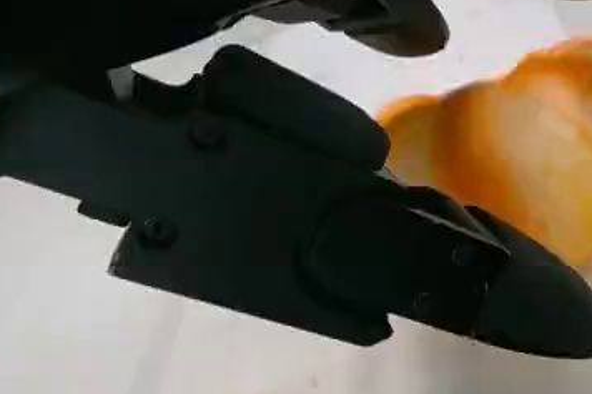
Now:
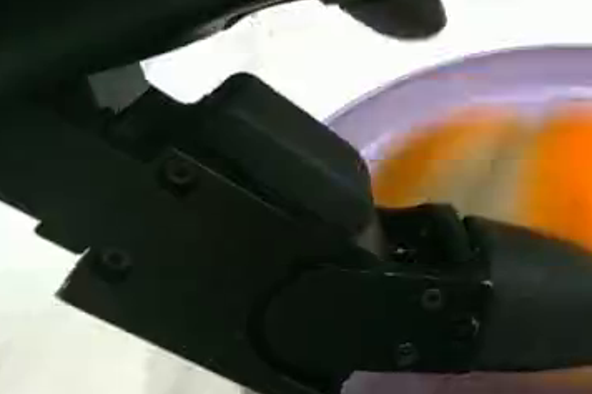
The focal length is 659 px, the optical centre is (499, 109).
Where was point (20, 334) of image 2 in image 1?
[463, 50]
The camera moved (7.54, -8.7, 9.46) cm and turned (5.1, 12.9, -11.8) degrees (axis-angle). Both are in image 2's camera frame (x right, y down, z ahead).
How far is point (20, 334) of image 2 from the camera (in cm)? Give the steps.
In image 1: (463, 50)
Lens distortion: too large to triangulate
Estimated depth ≈ 21.7 cm
